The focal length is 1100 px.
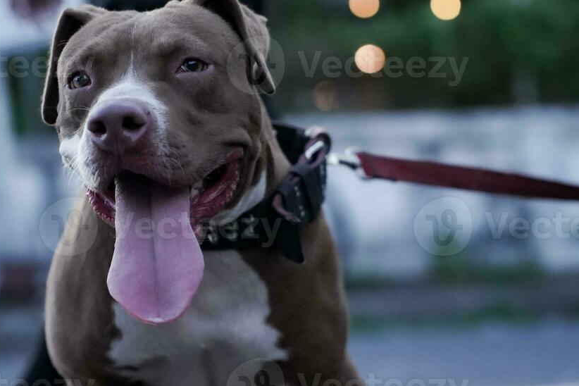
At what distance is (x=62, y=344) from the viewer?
2540mm

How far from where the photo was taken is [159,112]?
86.1 inches

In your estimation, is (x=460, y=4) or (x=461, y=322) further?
(x=460, y=4)

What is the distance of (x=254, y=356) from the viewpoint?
99.8 inches

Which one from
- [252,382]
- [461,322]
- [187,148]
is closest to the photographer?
[187,148]

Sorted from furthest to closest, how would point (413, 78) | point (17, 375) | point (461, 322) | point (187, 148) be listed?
point (413, 78), point (461, 322), point (17, 375), point (187, 148)

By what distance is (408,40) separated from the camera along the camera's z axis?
38.4ft

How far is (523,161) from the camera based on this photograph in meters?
11.4

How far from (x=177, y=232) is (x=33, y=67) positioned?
9488mm

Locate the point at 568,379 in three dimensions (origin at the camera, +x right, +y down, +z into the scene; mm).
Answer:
(1623, 1082, 6335)

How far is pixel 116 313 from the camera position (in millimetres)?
2448

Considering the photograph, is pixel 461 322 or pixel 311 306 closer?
pixel 311 306

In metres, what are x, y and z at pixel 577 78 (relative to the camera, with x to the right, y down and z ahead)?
(3.11, -1.23, 11.90)

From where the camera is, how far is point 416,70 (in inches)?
459

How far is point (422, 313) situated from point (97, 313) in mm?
7880

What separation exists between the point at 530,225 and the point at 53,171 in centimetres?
470

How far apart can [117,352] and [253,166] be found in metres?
0.52

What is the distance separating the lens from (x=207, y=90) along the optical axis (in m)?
2.32

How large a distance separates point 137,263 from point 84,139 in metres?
0.27

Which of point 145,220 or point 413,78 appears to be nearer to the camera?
point 145,220

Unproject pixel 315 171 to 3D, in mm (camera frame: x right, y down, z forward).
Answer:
(63, -51, 2622)

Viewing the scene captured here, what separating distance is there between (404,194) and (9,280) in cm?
392

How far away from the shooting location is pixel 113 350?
2481 mm
